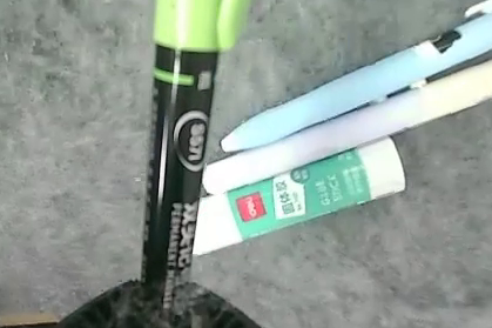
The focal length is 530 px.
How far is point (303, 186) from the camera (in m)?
0.18
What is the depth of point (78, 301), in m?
0.23
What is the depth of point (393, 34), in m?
0.17
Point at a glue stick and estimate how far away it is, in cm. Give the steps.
Location: (358, 175)
Edge pixels: (286, 173), (302, 221)
Apparent span = sqrt((302 - 286)^2 + (221 - 173)^2) = 51 px
Actual span ≈ 1.8 cm
Distance = focal length * actual span / apparent span = 530 * 1.8 / 51 = 18.7 cm
